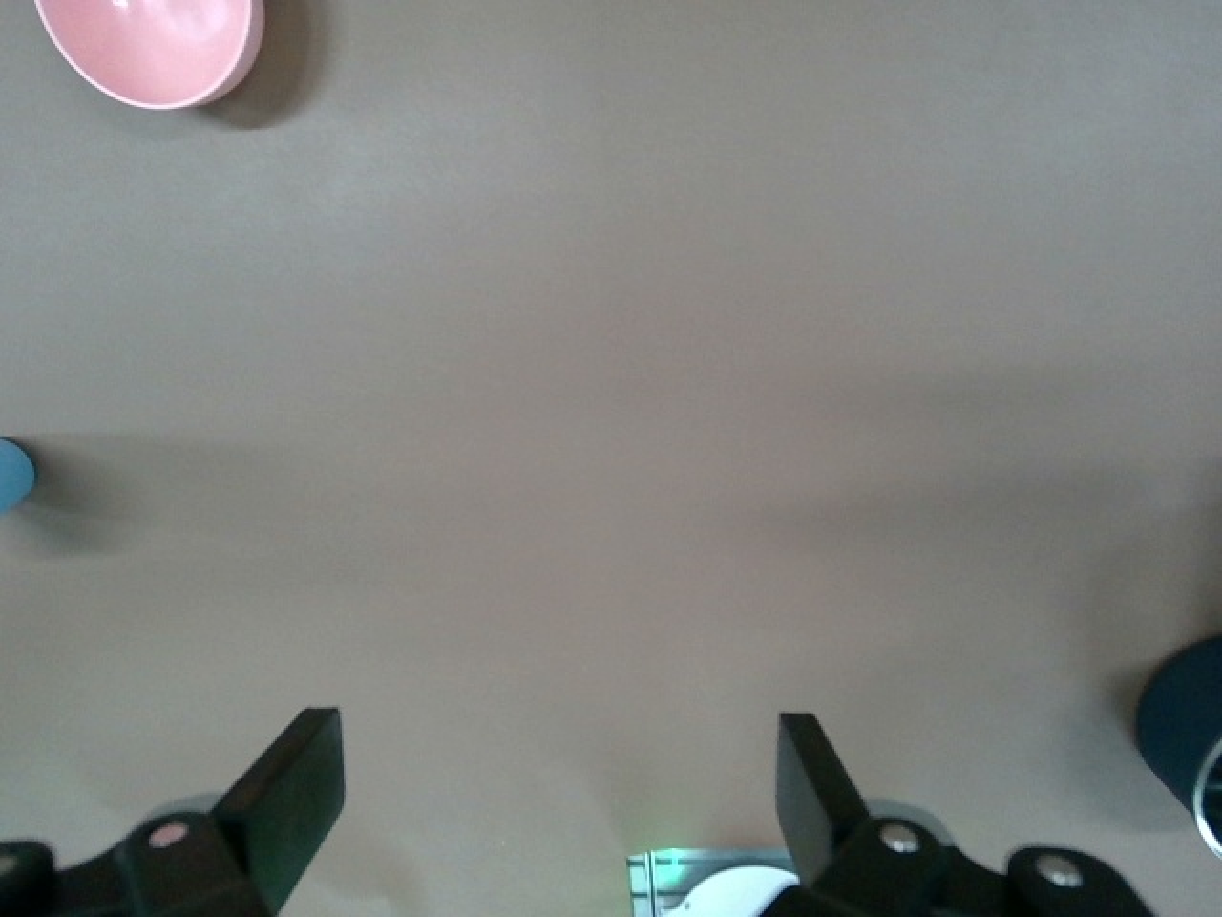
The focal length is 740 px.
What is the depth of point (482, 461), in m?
0.580
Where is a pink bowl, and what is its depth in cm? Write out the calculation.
Location: (151, 44)
Edge pixels: (62, 55), (258, 55)
Apparent size = 258 - 62 = 196 px
Physical size ~ 11.9 cm
Distance = focal length * physical size / apparent size = 740 * 11.9 / 196 = 44.9 cm
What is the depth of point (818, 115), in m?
0.493
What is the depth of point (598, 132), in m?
0.504
